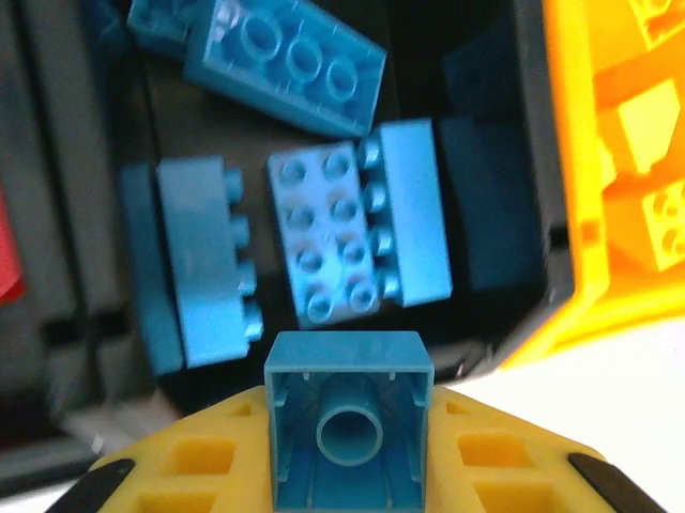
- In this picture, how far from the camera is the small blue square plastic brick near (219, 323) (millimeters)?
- Approximately 134 millimeters.
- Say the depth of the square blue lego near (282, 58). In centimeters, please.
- Approximately 13.2 centimeters.
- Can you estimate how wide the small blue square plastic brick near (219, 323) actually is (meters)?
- Approximately 0.020 meters.
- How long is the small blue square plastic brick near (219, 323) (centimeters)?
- Approximately 6.4 centimeters.
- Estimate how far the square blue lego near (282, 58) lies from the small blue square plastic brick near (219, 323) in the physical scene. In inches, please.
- Approximately 3.4 inches.
